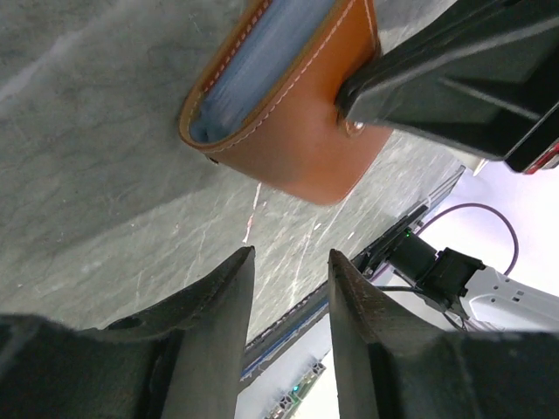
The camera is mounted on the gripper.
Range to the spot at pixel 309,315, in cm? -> ~46.8 centimetres
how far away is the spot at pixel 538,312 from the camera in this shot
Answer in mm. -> ~418 millimetres
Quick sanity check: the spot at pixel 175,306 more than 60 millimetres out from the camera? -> yes
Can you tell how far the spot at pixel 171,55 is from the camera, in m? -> ~0.111 metres
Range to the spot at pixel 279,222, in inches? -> ~9.4 inches
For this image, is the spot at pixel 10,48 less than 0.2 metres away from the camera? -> yes
